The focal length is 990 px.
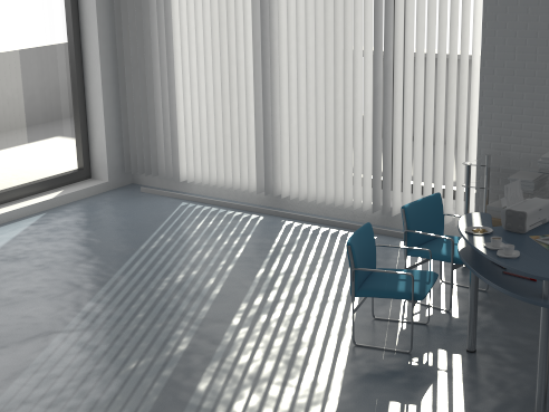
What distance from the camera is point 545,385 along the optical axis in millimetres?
5395

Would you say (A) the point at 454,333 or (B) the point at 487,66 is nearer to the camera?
(A) the point at 454,333

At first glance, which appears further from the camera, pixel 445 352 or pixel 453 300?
pixel 453 300

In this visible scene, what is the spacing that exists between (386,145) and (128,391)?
3.83 meters

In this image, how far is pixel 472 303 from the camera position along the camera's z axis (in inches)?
251

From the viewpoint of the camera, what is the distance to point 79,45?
10.4 meters

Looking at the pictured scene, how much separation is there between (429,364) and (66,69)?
5.75m

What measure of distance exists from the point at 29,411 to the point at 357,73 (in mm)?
4508

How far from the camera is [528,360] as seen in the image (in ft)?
20.8

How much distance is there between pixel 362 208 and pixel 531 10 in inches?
96.0

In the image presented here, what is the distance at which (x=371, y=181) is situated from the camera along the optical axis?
360 inches

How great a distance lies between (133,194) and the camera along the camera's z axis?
10524 mm

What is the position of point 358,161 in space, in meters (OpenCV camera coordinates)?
(0.76, -0.40, 9.11)

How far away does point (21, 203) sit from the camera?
32.4ft

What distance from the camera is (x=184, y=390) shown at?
5976 millimetres

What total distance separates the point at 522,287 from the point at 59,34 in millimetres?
6424

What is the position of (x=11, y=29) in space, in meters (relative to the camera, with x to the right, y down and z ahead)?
(-2.63, -1.76, 9.76)

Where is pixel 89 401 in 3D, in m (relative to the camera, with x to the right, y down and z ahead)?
(-1.11, 1.17, 5.84)

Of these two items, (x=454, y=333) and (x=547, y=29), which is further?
(x=547, y=29)

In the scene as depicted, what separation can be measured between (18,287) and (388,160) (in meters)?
3.44

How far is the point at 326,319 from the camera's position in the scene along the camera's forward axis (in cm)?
704

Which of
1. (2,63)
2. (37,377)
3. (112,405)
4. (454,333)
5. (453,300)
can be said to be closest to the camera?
(112,405)

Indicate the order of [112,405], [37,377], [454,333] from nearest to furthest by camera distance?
[112,405]
[37,377]
[454,333]
